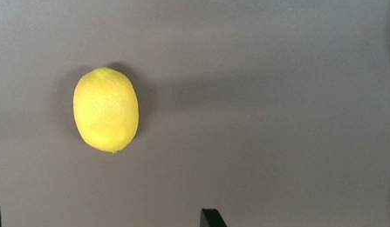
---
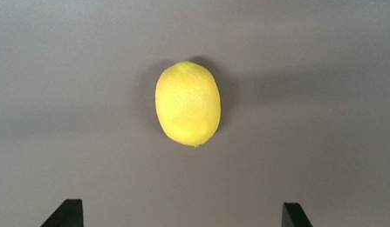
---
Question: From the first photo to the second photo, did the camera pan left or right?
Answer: Left.

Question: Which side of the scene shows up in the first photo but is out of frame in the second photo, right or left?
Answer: Right.

